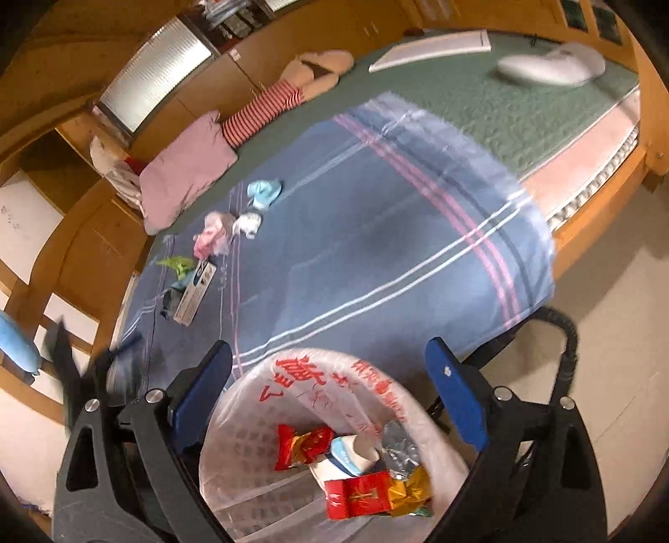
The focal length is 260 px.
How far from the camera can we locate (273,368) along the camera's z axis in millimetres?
237

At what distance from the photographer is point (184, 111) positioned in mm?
1110

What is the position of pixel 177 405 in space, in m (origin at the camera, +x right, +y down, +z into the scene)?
(-0.050, 0.044, 0.065)

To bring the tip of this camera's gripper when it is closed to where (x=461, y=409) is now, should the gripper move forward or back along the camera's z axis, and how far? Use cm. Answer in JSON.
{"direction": "back", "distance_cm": 5.6}

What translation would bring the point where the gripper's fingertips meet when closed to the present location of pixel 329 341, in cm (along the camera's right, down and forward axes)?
(-0.3, 3.9, 14.4)

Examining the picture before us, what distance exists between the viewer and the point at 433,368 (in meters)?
0.100

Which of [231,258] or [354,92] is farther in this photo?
[354,92]

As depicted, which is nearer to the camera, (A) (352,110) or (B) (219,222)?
(B) (219,222)

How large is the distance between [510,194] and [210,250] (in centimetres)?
51.9

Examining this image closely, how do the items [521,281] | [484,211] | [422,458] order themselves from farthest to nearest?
[484,211] → [521,281] → [422,458]

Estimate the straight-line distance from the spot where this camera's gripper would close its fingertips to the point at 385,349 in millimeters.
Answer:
139

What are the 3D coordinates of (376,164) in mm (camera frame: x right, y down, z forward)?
(76, -177, 396)

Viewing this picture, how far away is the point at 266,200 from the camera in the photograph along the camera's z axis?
49.7 cm

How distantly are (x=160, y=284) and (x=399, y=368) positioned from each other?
717 millimetres

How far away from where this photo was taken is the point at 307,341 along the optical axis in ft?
0.937

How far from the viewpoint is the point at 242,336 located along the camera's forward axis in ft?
1.120

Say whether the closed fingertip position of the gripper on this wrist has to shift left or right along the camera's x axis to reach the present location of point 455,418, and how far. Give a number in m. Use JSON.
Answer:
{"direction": "right", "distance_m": 0.045}

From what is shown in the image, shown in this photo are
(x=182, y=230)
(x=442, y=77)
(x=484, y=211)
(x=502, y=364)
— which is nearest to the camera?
(x=484, y=211)

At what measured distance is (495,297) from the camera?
9.04 inches

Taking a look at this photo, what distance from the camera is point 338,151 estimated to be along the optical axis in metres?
0.489

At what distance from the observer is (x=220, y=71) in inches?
40.03

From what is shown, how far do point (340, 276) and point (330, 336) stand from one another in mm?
74

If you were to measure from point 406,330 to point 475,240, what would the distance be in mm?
121

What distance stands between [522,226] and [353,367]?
23.0 centimetres

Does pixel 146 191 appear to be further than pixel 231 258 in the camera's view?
Yes

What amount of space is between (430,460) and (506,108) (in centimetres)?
52.1

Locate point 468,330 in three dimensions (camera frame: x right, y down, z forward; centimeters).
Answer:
(14.6, 6.3, 24.2)
